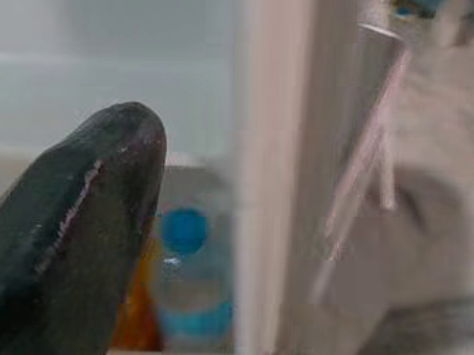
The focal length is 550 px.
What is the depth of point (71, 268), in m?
0.065
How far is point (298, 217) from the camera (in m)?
0.397
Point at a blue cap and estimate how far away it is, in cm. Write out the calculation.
Location: (175, 226)
Opposite edges: (162, 231), (207, 231)
Apparent span = 207 − 162 = 45 px
True span ≈ 3.1 cm
Depth = focal length × true span / apparent span = 550 × 3.1 / 45 = 37.9 cm
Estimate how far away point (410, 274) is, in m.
0.963
